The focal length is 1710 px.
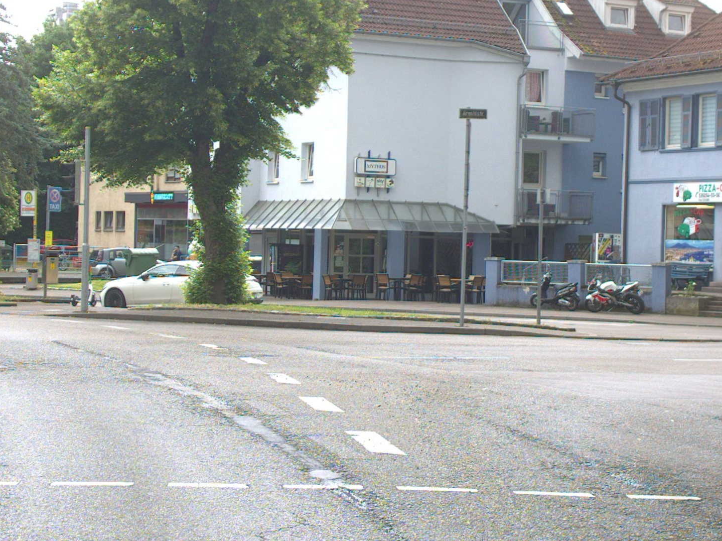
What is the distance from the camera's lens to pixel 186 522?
9191 mm

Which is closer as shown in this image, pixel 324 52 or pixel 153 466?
pixel 153 466

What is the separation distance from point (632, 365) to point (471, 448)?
12.2 m

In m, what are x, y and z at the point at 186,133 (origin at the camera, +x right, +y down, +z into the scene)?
(-3.83, -2.98, 37.23)

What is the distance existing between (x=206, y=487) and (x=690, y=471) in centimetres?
382

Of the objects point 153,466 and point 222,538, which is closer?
point 222,538

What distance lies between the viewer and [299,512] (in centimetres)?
964

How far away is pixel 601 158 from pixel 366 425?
47.8m

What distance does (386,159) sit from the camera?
56.6 metres

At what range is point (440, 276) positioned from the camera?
58296mm

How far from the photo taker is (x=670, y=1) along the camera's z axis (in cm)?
6374

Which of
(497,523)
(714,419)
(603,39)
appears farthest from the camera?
(603,39)

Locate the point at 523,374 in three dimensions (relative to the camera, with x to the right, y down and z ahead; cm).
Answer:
(204, 130, 2152)

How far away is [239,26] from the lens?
39439mm

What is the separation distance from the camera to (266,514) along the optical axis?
951cm

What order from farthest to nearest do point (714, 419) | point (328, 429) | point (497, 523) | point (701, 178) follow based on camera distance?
point (701, 178) → point (714, 419) → point (328, 429) → point (497, 523)

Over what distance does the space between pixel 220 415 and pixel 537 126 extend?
1755 inches

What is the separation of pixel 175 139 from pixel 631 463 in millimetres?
25692

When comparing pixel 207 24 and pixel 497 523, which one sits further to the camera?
pixel 207 24

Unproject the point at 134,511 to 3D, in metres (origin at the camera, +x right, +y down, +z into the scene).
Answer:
(-1.26, 1.33, 9.44)

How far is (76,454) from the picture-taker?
12046 mm

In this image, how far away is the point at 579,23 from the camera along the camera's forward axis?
61.2 m

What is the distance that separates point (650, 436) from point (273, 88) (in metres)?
25.2
